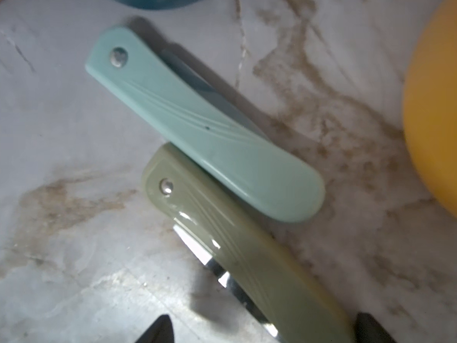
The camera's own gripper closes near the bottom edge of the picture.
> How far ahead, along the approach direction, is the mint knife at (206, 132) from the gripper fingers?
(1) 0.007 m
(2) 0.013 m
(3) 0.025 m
3
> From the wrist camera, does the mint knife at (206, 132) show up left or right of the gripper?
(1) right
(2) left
2
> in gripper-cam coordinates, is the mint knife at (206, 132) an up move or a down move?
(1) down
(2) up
2
